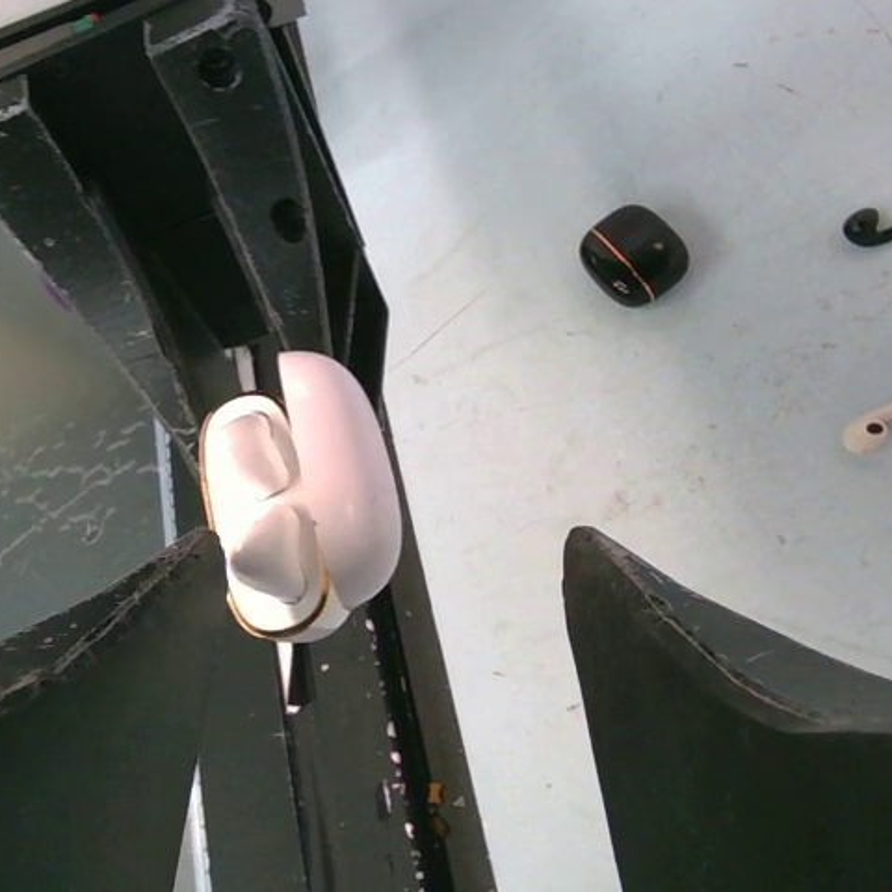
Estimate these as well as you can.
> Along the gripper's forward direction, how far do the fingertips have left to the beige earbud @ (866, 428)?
The approach depth from the fingertips to the beige earbud @ (866, 428) is about 13.8 cm.
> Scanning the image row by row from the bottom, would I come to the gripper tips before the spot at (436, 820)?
No.
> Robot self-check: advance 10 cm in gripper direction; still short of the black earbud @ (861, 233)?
Yes
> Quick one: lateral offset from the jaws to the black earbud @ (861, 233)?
The sideways correction needed to align the end effector with the black earbud @ (861, 233) is 21.6 cm to the right.
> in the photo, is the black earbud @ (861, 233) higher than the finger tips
Yes.
